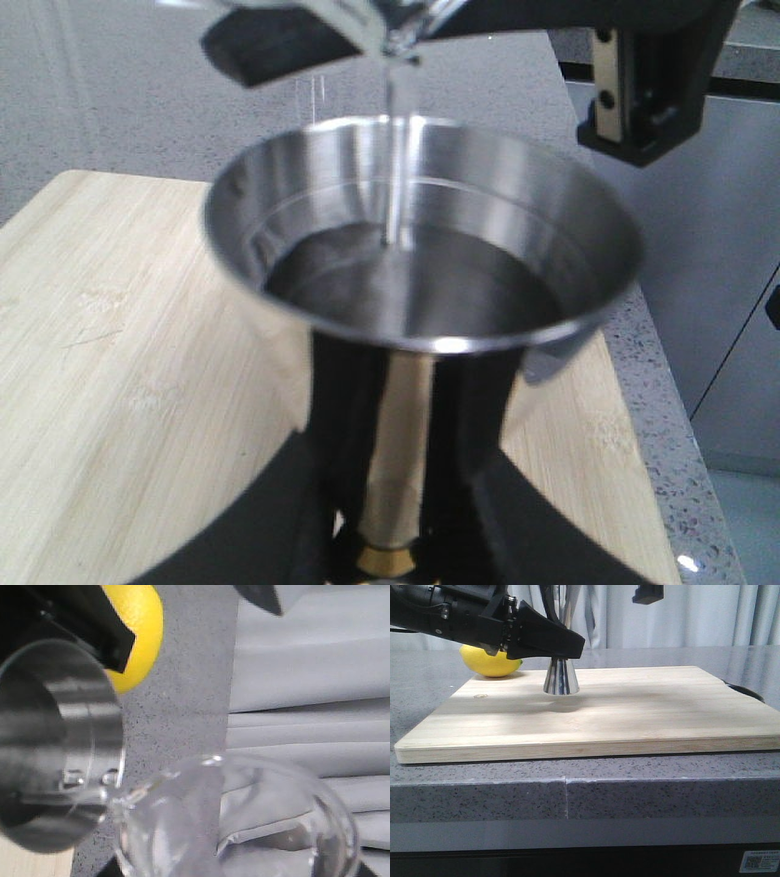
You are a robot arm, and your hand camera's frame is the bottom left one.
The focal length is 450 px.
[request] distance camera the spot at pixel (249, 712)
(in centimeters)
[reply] Roughly 67.0 centimeters from the viewpoint.
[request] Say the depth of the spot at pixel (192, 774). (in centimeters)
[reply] Roughly 10.8 centimeters.
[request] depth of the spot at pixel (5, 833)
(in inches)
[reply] Roughly 3.5 inches.
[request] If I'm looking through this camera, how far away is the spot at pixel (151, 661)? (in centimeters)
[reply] Roughly 30.1 centimeters.
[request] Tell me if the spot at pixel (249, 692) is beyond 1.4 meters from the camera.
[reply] No.
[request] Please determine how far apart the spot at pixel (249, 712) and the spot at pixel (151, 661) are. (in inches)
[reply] About 15.1 inches.
